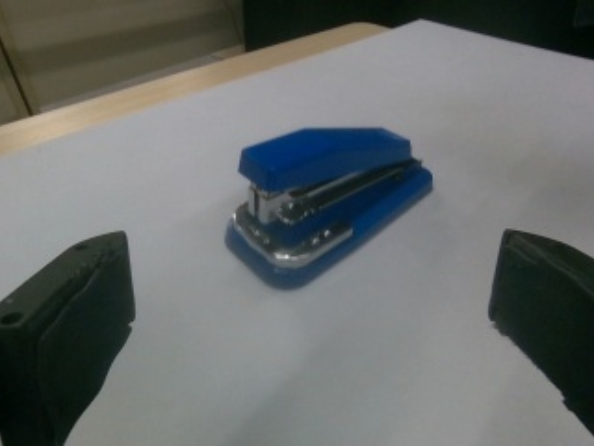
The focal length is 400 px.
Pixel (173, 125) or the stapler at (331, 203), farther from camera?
pixel (173, 125)

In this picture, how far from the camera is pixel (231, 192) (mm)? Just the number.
255

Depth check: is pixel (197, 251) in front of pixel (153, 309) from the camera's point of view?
No.

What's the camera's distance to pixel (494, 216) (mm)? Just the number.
249

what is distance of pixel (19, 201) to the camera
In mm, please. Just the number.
239

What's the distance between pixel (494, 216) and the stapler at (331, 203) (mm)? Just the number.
107

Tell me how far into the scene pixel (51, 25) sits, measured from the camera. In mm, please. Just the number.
1167

